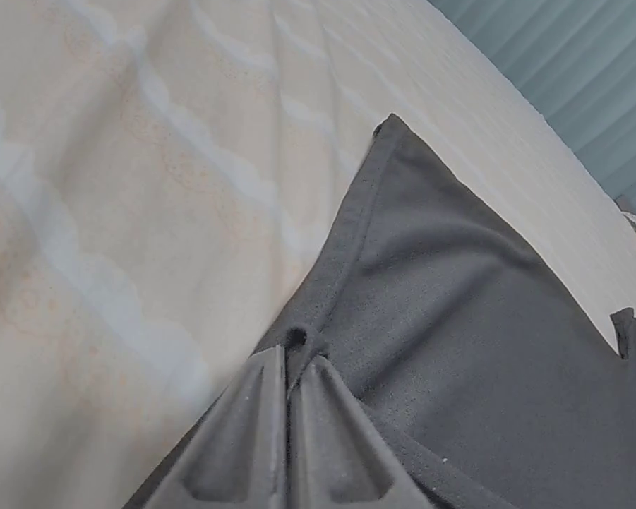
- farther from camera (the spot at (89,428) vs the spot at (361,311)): spot at (361,311)
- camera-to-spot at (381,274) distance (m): 0.171
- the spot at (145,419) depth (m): 0.094
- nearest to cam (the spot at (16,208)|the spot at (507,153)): spot at (16,208)
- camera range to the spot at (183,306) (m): 0.115
